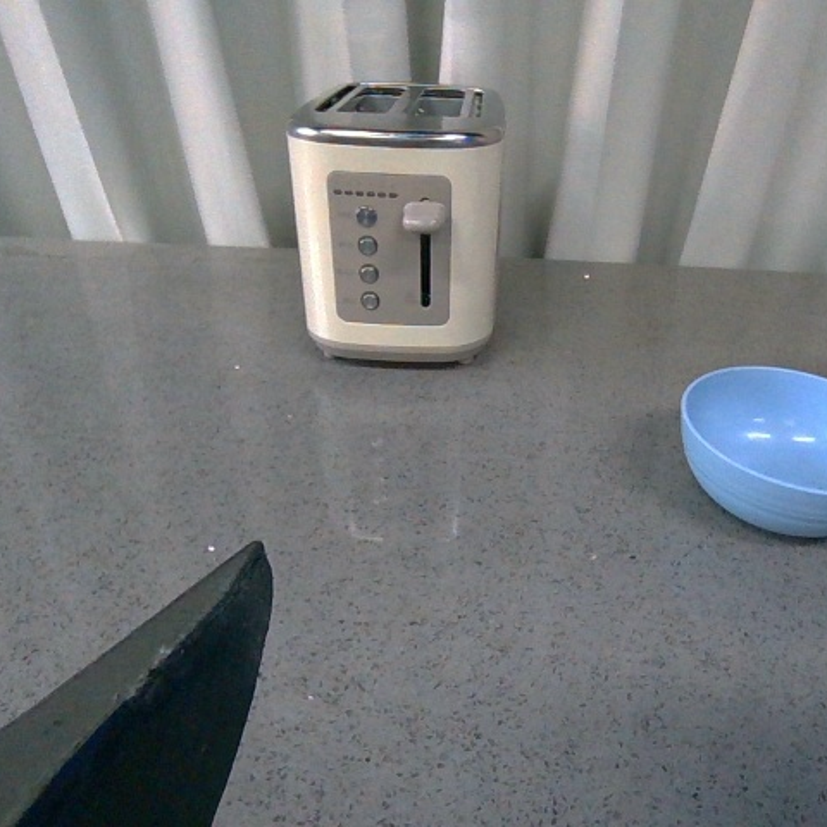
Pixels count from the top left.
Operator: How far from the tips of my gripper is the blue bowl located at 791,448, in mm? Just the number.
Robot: 394
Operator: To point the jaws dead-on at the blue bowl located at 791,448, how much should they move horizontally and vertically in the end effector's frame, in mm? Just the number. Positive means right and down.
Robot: 190, 168
